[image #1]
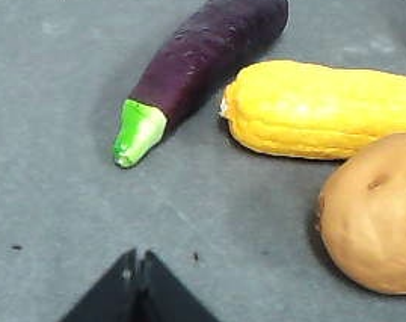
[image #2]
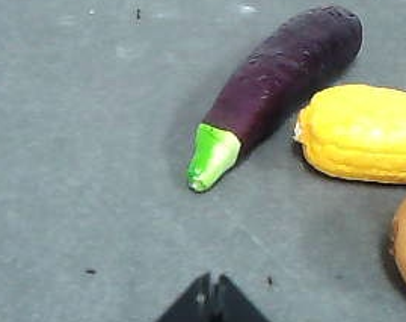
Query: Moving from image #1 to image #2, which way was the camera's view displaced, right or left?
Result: left
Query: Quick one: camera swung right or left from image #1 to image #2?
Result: left
